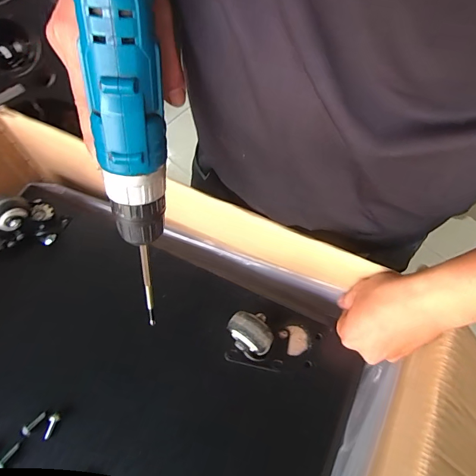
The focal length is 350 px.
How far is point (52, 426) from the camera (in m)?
0.369
